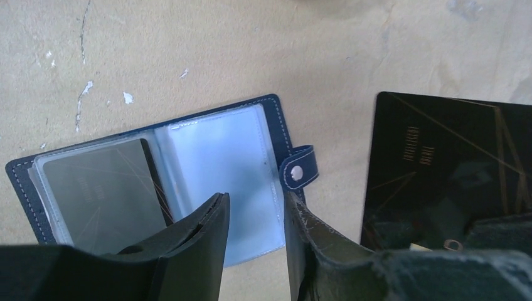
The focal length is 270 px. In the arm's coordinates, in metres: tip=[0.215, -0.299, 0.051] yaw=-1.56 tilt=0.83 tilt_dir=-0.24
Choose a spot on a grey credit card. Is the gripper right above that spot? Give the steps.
Grey credit card: at (104, 182)
Going straight down, the gripper lands at: (246, 190)
Offset right in the image ≈ -0.082 m
Offset up in the image ≈ 0.007 m
Image right, in the arm's axes = (cos(yaw), sin(yaw)) = (cos(-1.56), sin(-1.56)) = (0.011, -1.000)
Image up, in the arm's axes = (-sin(yaw), cos(yaw)) = (1.000, 0.011)
Move = offset right × image right + offset up × image up = -0.082 × (0.011, -1.000) + 0.007 × (1.000, 0.011) = (0.006, 0.082) m
Target = tip + move = (0.215, -0.299) + (0.006, 0.082) = (0.221, -0.217) m
Distance to move = √(0.006² + 0.082²) = 0.082 m
Lined up (within 0.02 m)? 0.082 ≥ 0.02, so no
